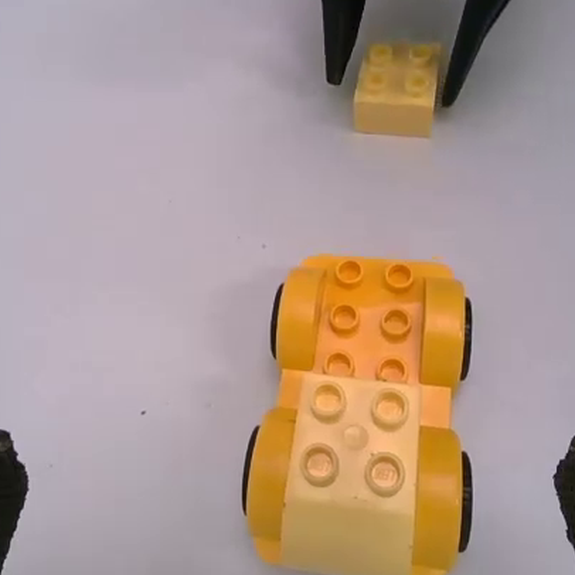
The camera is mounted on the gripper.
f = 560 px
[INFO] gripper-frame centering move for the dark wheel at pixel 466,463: 4.8 cm right, 4.0 cm down
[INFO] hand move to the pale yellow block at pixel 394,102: 4.3 cm right, 3.4 cm up, 15.6 cm forward
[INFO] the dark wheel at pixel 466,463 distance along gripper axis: 3.9 cm
